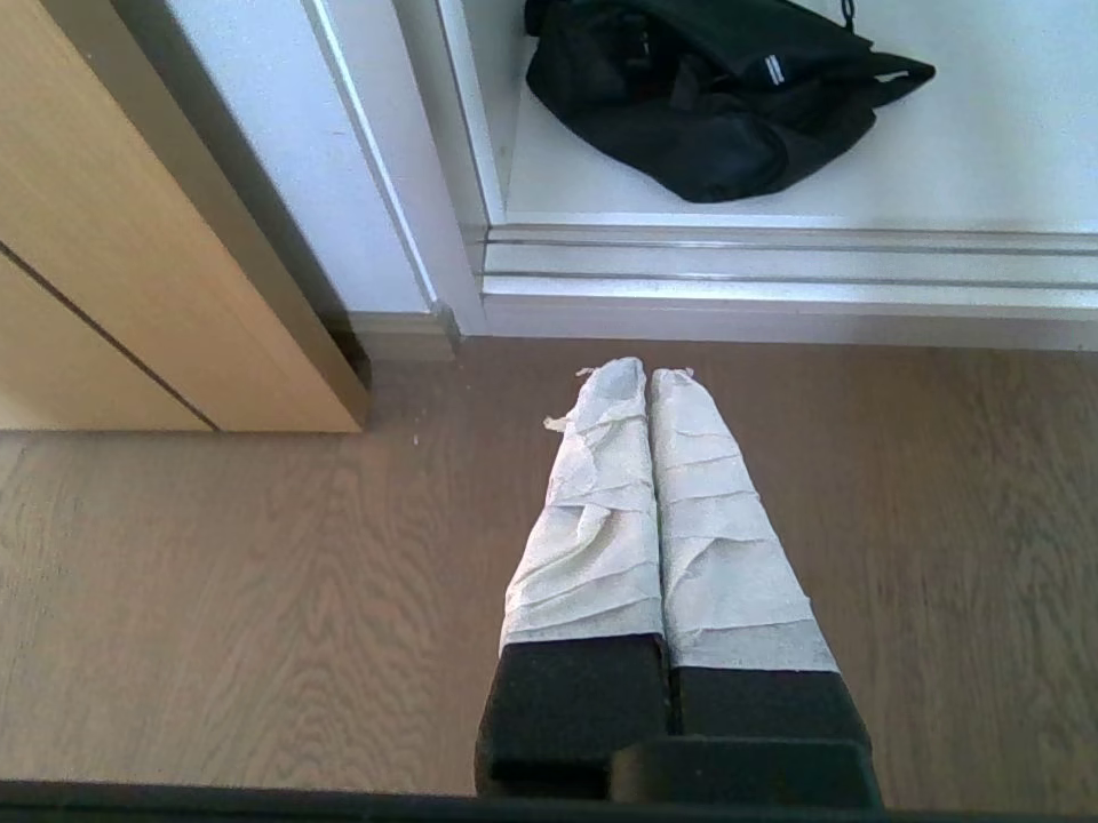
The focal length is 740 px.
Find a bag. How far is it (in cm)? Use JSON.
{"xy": [714, 103], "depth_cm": 72.3}
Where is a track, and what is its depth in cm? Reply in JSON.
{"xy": [840, 257], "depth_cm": 76.5}
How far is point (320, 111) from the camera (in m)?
0.520
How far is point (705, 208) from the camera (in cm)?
80.2
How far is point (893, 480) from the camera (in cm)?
74.0
